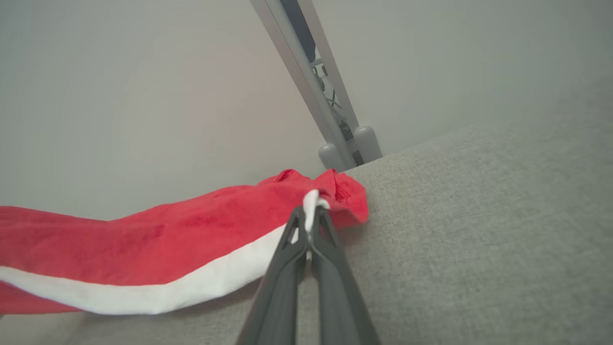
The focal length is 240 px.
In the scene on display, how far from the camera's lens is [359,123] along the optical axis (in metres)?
0.421

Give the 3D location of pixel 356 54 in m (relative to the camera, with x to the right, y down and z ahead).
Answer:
(0.074, -0.170, 0.346)

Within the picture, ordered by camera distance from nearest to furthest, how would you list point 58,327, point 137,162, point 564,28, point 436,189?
point 436,189 → point 58,327 → point 564,28 → point 137,162

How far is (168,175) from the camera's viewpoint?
0.491m

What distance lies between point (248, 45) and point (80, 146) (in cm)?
39.5

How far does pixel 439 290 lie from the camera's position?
0.118 metres

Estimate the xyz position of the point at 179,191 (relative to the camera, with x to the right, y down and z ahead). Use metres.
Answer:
(-0.278, 0.046, 0.519)

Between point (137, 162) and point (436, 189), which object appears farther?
point (137, 162)

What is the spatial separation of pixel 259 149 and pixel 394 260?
352 mm

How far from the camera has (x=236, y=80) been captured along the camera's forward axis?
369 millimetres

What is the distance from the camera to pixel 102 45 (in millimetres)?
336

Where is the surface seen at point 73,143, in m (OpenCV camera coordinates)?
(-0.447, -0.052, 0.442)

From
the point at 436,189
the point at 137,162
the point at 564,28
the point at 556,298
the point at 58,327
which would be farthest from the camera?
the point at 137,162

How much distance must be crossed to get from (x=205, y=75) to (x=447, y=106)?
1.288ft

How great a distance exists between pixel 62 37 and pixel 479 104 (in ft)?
2.131

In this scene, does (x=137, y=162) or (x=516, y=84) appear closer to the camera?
(x=516, y=84)

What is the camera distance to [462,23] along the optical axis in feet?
1.018

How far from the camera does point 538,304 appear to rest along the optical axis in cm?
9.7

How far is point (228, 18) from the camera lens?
317mm

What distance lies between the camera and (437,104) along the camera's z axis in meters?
0.389

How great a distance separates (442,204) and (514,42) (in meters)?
0.328

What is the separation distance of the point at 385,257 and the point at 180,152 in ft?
1.424

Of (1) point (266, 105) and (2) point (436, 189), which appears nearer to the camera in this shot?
(2) point (436, 189)
